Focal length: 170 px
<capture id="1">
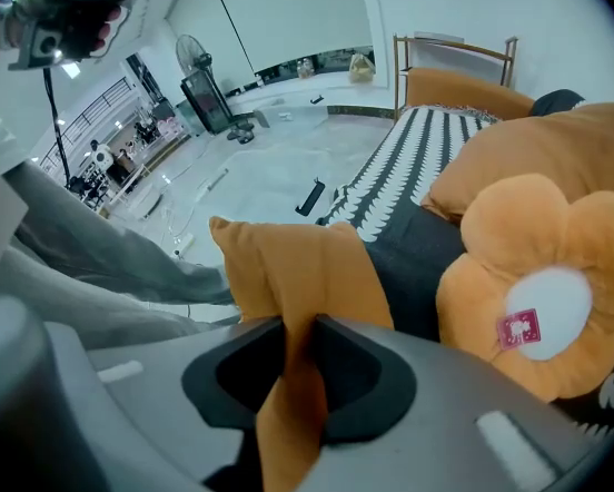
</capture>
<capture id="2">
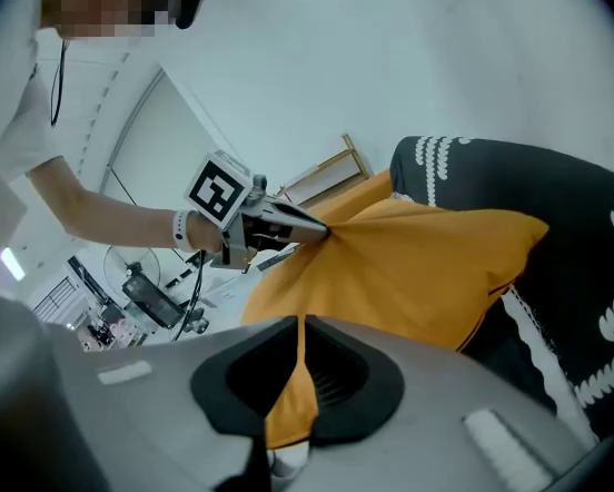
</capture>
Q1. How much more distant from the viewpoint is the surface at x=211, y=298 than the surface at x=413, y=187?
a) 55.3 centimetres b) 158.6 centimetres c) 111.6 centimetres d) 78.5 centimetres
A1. c

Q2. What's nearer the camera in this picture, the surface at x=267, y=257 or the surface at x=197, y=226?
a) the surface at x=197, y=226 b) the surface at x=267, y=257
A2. a

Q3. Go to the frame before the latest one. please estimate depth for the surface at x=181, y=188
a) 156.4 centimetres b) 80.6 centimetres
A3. a

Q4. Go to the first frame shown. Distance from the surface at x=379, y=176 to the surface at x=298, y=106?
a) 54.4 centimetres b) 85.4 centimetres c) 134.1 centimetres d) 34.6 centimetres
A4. c

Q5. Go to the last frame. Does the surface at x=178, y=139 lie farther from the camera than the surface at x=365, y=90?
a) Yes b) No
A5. a

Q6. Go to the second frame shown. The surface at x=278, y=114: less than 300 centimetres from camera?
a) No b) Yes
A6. b

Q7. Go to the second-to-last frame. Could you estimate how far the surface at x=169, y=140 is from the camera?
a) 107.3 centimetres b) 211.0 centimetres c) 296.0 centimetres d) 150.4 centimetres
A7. c

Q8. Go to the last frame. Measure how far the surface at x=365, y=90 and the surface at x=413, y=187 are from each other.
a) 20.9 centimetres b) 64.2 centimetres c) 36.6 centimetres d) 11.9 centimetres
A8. b

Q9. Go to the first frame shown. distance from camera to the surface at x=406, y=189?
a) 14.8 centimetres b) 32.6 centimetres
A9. b

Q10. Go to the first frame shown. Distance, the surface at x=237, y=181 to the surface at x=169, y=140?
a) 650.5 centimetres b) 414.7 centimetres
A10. b

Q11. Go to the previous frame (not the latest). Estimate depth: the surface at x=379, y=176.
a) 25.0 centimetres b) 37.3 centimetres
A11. b

